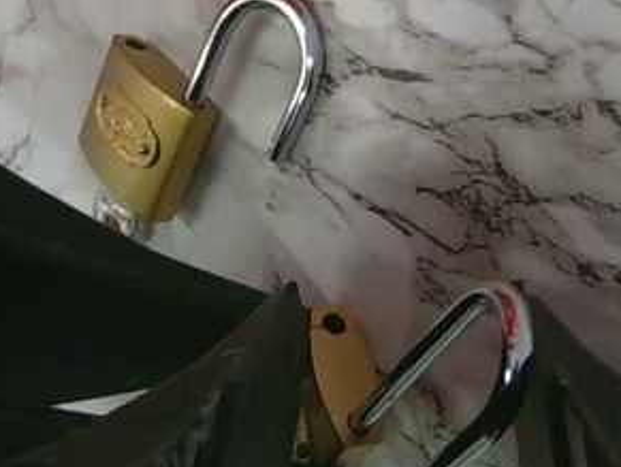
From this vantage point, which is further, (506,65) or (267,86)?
(267,86)

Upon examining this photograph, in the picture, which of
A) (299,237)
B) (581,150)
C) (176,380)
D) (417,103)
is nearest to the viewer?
(176,380)

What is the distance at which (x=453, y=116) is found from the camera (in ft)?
0.51

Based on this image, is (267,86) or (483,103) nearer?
(483,103)

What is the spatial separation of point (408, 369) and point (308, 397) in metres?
0.02

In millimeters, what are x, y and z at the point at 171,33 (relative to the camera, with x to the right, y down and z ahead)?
(-33, -49, 211)

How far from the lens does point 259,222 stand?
0.644 ft

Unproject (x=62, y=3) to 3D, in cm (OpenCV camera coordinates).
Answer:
(-6.8, -6.4, 24.3)

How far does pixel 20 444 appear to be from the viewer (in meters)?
0.12

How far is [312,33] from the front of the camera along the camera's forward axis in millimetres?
175

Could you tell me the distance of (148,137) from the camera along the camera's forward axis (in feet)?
0.66

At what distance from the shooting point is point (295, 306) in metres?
0.15

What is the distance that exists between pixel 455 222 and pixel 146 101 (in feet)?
0.27

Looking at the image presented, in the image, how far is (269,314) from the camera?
14.0cm

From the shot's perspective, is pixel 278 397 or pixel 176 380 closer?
pixel 176 380

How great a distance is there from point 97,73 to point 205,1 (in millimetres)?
47

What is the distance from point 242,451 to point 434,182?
0.225 feet

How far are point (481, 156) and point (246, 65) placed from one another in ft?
0.22

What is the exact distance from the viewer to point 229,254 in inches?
8.05

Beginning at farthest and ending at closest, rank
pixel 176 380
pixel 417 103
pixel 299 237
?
pixel 299 237
pixel 417 103
pixel 176 380

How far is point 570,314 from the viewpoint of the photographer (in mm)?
144

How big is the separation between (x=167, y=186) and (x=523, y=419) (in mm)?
102

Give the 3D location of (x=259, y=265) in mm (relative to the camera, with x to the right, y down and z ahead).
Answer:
(-11, 7, 198)
